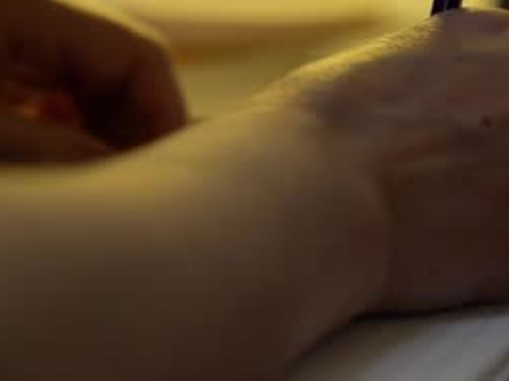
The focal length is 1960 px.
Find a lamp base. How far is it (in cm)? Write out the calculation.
Position in the image: (250, 11)
Edge pixels: (126, 11), (380, 11)
Span in the image = 380 - 126 = 254 px
Actual span ≈ 13.6 cm
Depth = focal length × actual span / span in the image = 1960 × 13.6 / 254 = 104.9 cm
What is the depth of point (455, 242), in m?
0.530
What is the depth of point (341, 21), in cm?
106.0
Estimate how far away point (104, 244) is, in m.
0.445
